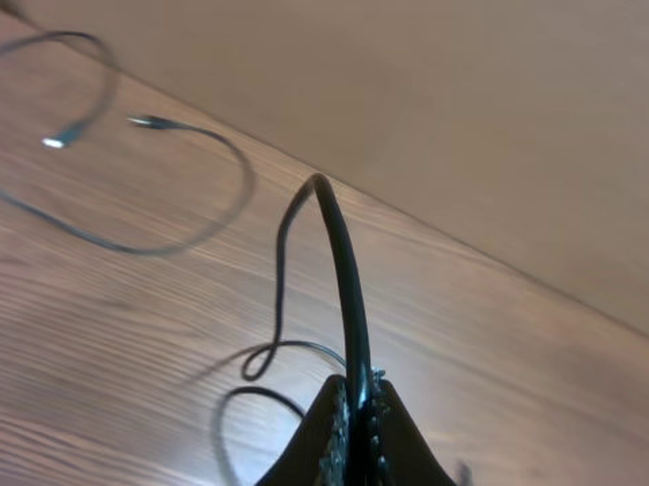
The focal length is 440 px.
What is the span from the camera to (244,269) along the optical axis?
0.512 m

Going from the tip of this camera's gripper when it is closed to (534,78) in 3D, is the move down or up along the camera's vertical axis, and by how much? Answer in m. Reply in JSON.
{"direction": "up", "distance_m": 0.180}

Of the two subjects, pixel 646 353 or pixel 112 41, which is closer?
pixel 112 41

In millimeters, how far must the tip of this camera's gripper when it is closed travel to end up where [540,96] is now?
384

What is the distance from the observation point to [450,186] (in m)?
0.525

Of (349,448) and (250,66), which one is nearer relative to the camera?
(349,448)

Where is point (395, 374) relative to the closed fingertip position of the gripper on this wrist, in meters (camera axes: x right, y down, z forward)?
(0.077, 0.122, 0.420)

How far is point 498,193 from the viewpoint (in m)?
0.508

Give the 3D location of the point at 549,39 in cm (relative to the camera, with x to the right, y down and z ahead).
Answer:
(18.3, -16.6, 34.0)

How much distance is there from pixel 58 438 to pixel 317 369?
0.798 feet

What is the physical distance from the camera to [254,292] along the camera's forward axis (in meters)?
0.505

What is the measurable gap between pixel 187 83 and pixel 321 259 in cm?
26.5

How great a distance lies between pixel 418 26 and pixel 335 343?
0.340m

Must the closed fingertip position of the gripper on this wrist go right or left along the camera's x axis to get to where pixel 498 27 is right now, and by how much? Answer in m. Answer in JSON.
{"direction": "right", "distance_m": 0.135}

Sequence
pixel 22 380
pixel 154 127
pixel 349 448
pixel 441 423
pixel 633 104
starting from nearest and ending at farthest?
pixel 349 448
pixel 633 104
pixel 22 380
pixel 441 423
pixel 154 127

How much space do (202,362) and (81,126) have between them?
301 mm

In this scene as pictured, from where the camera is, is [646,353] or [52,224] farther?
[646,353]

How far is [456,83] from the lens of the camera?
40.5 cm

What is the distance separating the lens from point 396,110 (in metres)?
0.457

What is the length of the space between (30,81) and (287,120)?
289 millimetres

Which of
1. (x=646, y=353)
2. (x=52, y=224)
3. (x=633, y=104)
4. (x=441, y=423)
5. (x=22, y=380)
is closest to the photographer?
(x=633, y=104)

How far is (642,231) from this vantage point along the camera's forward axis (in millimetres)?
473

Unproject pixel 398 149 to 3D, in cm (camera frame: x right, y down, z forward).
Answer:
(8.6, -10.9, 50.5)

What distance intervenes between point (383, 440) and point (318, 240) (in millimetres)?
489

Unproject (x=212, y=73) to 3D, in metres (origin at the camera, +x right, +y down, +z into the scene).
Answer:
(-0.125, -0.193, 0.511)

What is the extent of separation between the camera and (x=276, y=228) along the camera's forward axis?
542mm

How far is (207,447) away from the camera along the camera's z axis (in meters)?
0.435
